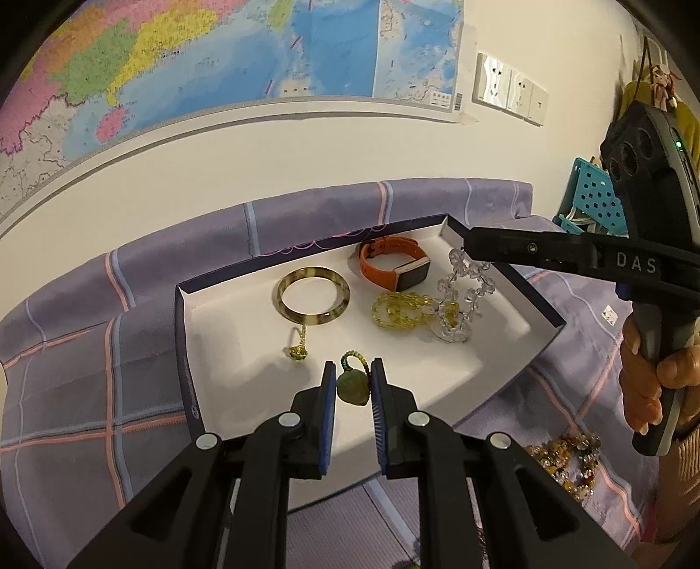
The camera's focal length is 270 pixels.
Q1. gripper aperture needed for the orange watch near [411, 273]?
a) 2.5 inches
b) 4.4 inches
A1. a)

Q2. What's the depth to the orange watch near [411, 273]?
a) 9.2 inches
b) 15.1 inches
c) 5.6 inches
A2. a)

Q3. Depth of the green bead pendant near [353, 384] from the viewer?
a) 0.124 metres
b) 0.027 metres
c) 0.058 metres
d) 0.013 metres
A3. a)

